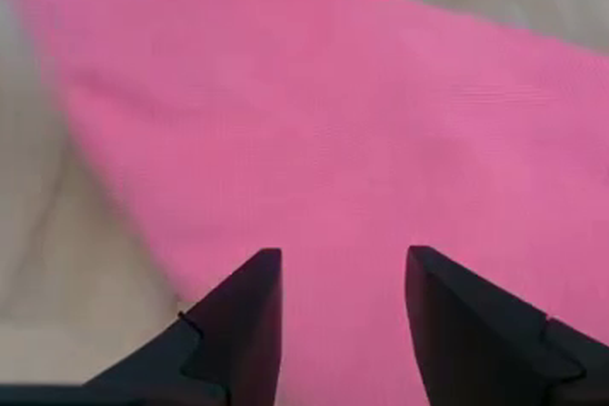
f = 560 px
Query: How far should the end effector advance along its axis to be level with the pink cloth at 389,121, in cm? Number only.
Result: 11.1
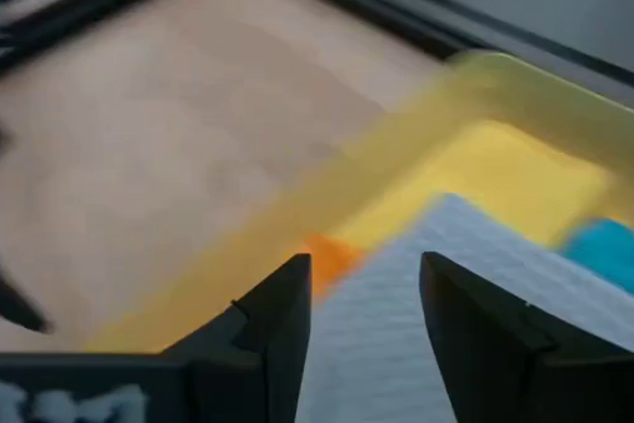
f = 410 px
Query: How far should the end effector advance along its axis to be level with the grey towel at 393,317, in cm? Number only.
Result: 2.1
